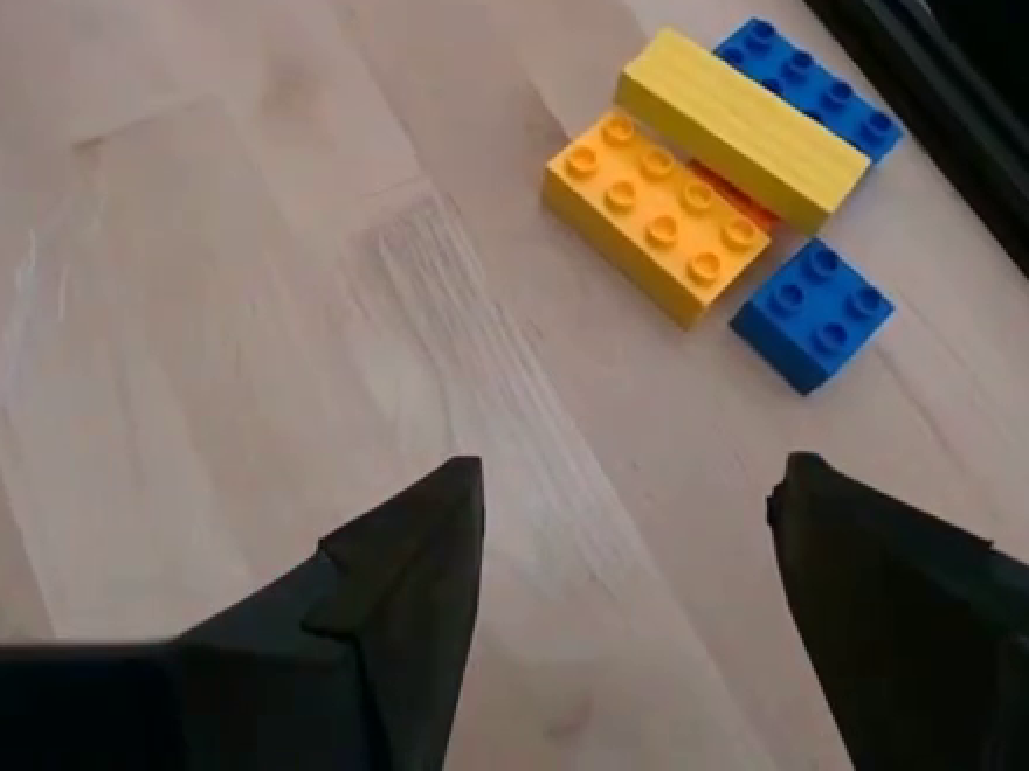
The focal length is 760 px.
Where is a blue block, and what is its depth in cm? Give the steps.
Location: (815, 314)
Endpoints: (768, 360), (858, 271)
Apparent size = sqrt((858 - 768)**2 + (360 - 271)**2) = 127 px
Actual size ~ 3.6 cm
Depth = focal length * actual size / apparent size = 760 * 3.6 / 127 = 21.5 cm
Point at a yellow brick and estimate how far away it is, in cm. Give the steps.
Location: (637, 202)
Endpoints: (573, 144), (729, 285)
Apparent size = sqrt((729 - 573)**2 + (285 - 144)**2) = 210 px
Actual size ~ 6.2 cm
Depth = focal length * actual size / apparent size = 760 * 6.2 / 210 = 22.4 cm
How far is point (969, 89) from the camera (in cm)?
25.5
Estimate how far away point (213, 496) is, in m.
0.20
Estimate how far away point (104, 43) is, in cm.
24.6
